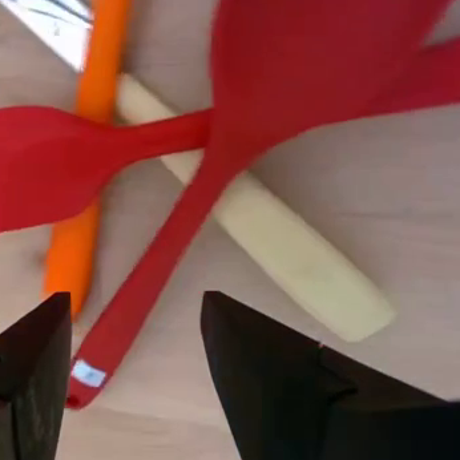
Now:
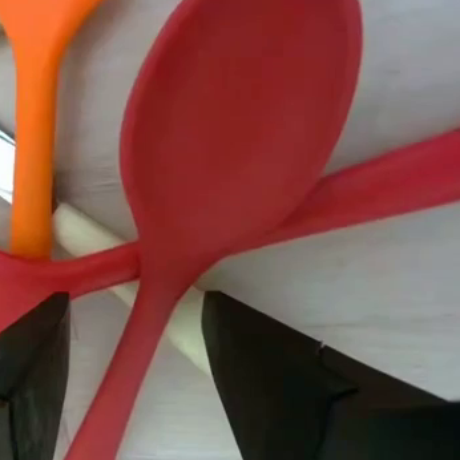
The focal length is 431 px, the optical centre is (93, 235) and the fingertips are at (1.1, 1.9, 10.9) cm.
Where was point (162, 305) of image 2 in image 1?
[220, 178]
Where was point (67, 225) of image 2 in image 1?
[128, 95]
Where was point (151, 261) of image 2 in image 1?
[219, 133]
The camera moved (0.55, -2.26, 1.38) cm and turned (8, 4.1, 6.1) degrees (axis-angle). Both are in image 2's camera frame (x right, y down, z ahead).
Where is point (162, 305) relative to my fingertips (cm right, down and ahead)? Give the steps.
Match in image 1: (220, 178)
Lens distortion: small
Without the rotation = (220, 178) rotated by (-8, -4.1, -6.1) degrees = (183, 228)
Parallax in y = 228 − 305 = -77 px
Pixels from centre = 228 − 235 = -7 px
Depth = (focal length × move down − pixels from centre × move ahead) / parallax = (431 × (-2.26) − (-7) × 1.38) / (-77) = (-974.06 − (-9.66)) / (-77) = -964.4 / (-77) = 12.5 cm
Right of the camera = (x − centre x) × depth / focal length = (162 − 93) × 12.5 / 431 = 2.0 cm
Down from the camera = (y − centre y) × depth / focal length = (305 − 235) × 12.5 / 431 = 2.0 cm
From the fingertips = (right, down, depth) − fingertips = (2.0, 2.0, 12.5) − (1.1, 1.9, 10.9) = (0.9, 0.1, 1.6) cm
Would the fingertips close on that exact spot? maybe
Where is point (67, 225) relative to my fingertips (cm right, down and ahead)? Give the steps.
Match in image 1: (128, 95)
Lens distortion: small
Without the rotation = (128, 95) rotated by (-8, -4.1, -6.1) degrees = (85, 158)
Parallax in y = 158 − 225 = -67 px
Pixels from centre = 158 − 235 = -77 px
Depth = (focal length × move down − pixels from centre × move ahead) / parallax = (431 × (-2.26) − (-77) × 1.38) / (-67) = (-974.06 − (-106.26)) / (-67) = -867.8 / (-67) = 13.0 cm
Right of the camera = (x − centre x) × depth / focal length = (67 − 93) × 13.0 / 431 = -0.8 cm
Down from the camera = (y − centre y) × depth / focal length = (225 − 235) × 13.0 / 431 = -0.3 cm
From the fingertips = (right, down, depth) − fingertips = (-0.8, -0.3, 13.0) − (1.1, 1.9, 10.9) = (-1.9, -2.2, 2.1) cm
Would the fingertips close on that exact spot? no
